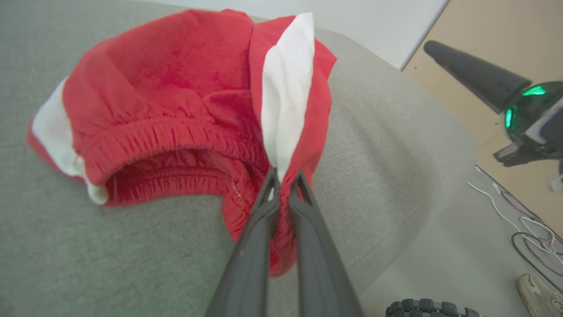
Question: how far behind the spot at [421, 185], depth-wise, is the spot at [407, 44]?
[1] 84cm
[2] 40cm
Answer: 1

Question: Estimate the distance from the camera to the spot at [58, 33].
[1] 19cm
[2] 10cm
[3] 6cm
Answer: 1

Question: From the camera's point of view, is the spot at [216, 97] or the spot at [83, 291] farther away?
[1] the spot at [216, 97]
[2] the spot at [83, 291]
Answer: 1

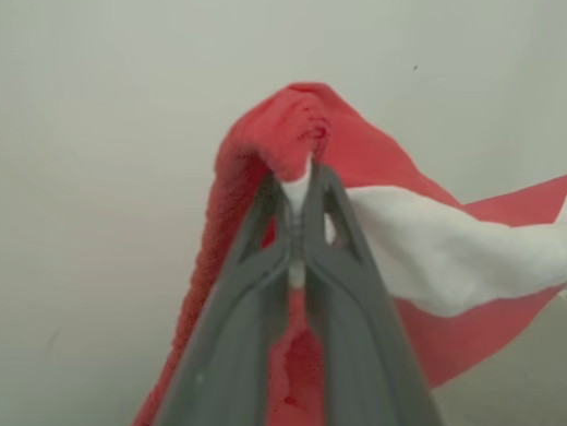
Question: how far behind the spot at [87, 139], depth-wise, is the spot at [505, 23]?
[1] 5cm
[2] 31cm
[3] 17cm
[4] 9cm
Answer: 2

Question: Estimate the distance from the camera to the spot at [133, 260].
[1] 70cm
[2] 110cm
[3] 170cm
[4] 45cm
Answer: 4

Question: From the camera's point of view, is the spot at [402, 67] or the spot at [551, 16] farther away?
[1] the spot at [402, 67]
[2] the spot at [551, 16]
Answer: 2

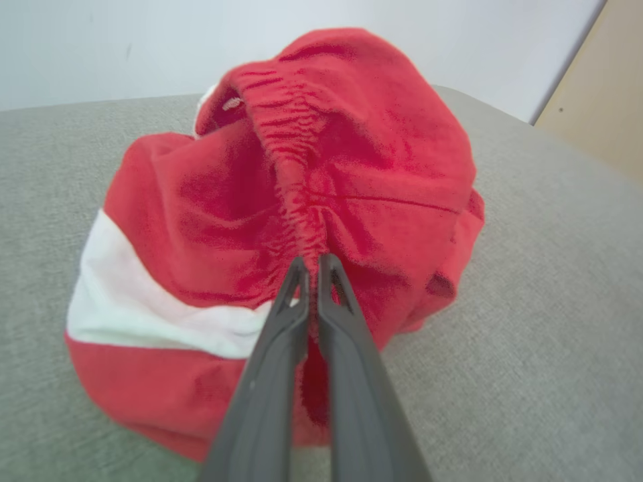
Question: how far behind the garment @ [349, 174], depth-wise, is the spot at [218, 68]?
[1] 58cm
[2] 37cm
[3] 24cm
Answer: 2

Question: Estimate the distance from the camera to the spot at [332, 243].
[1] 3cm
[2] 6cm
[3] 12cm
Answer: 3

Question: From the camera's point of view, is the spot at [11, 26] or the spot at [580, 408] farther away?
[1] the spot at [11, 26]
[2] the spot at [580, 408]
Answer: 1

